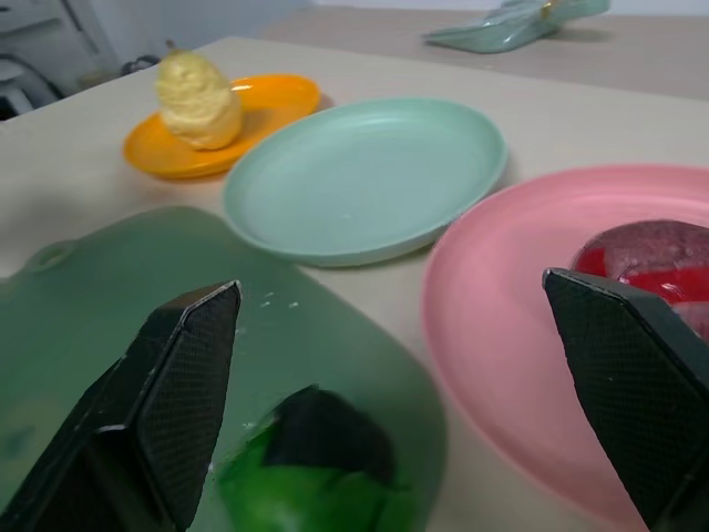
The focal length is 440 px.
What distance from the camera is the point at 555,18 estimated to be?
45.4 centimetres

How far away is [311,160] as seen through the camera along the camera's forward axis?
350 millimetres

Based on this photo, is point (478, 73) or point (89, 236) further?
point (478, 73)

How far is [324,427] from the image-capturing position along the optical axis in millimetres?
129

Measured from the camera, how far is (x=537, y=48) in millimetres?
459

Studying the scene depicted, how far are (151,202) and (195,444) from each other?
0.329m

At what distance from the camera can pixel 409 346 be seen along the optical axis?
0.664 ft

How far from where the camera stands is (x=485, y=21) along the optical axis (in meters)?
0.491

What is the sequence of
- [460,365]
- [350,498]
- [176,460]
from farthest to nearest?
1. [460,365]
2. [350,498]
3. [176,460]

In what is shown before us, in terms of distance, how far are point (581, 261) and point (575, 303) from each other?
3.44 inches

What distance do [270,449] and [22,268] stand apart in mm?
293

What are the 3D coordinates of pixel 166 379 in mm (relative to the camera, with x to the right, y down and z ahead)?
(-27, 17, 64)

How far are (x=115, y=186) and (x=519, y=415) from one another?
382 mm

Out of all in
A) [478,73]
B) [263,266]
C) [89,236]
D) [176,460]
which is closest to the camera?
[176,460]

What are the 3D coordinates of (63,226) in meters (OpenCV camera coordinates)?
(-0.235, -0.032, 0.356)

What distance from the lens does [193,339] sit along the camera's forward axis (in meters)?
0.073

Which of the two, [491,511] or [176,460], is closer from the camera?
[176,460]

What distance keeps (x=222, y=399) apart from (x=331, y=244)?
18.5 centimetres

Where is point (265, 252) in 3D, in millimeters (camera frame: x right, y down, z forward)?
(-49, -8, 254)

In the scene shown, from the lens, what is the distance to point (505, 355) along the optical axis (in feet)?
0.595

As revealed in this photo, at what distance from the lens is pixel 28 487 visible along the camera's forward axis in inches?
2.00

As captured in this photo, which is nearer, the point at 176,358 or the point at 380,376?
the point at 176,358

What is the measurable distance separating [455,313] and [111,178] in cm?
35.9
